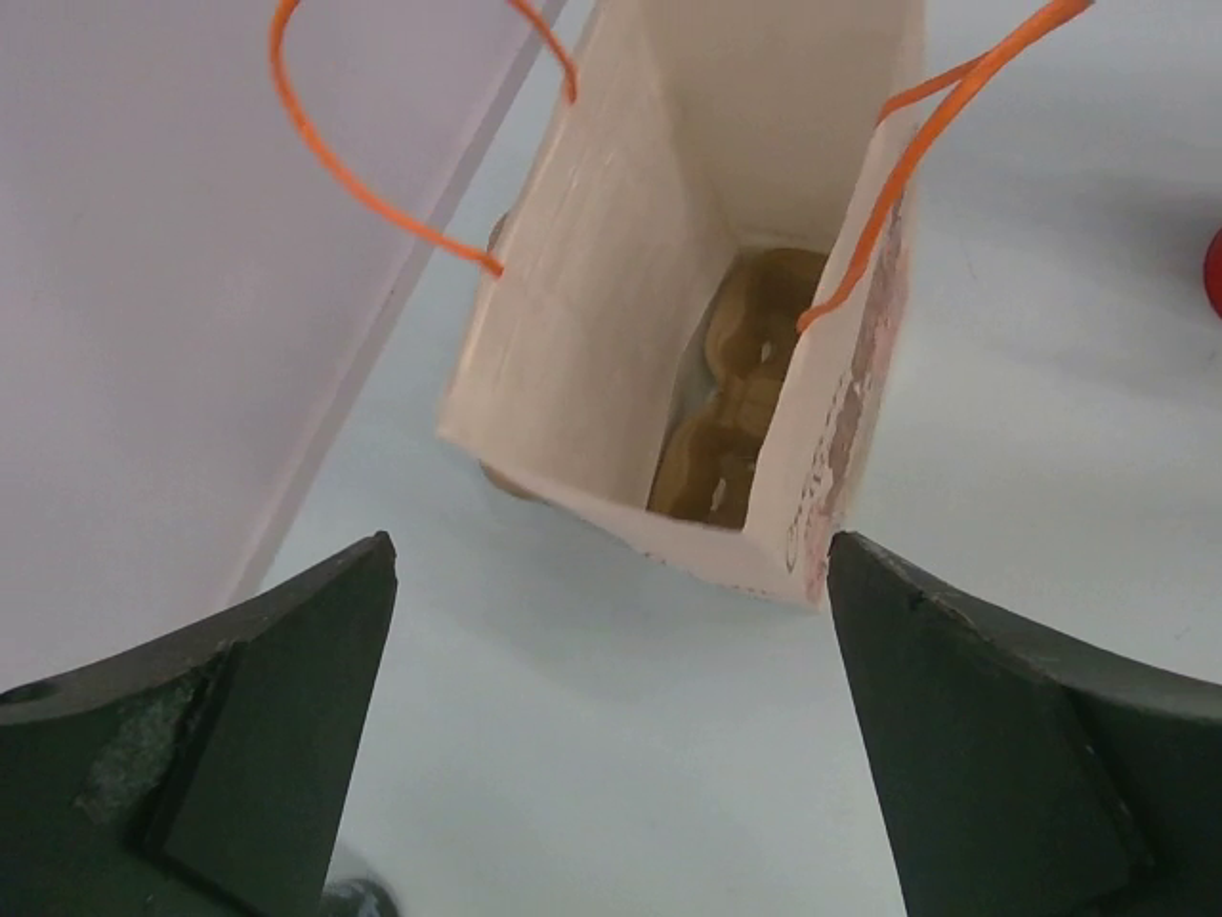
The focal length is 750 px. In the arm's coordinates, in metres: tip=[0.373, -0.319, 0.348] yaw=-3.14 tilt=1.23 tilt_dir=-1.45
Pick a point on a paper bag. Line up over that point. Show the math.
Paper bag: at (718, 138)
Where the gripper would land: (789, 663)
Gap right in the image: about 0.003 m
Gap up in the image: about 0.239 m
Image right, in the arm's axes = (cos(yaw), sin(yaw)) = (cos(-3.14), sin(-3.14)) = (-1.000, -0.002)
Image up, in the arm's axes = (-sin(yaw), cos(yaw)) = (0.002, -1.000)
Move = gap right * image right + gap up * image up = 0.003 * (-1.000, -0.002) + 0.239 * (0.002, -1.000) = (-0.003, -0.239) m
Goal = tip + move = (0.373, -0.319) + (-0.003, -0.239) = (0.370, -0.558) m
Distance to move = sqrt((-0.003)^2 + (-0.239)^2) = 0.239 m
Lined up before moving (within 0.02 m)? 0.239 >= 0.02, so no
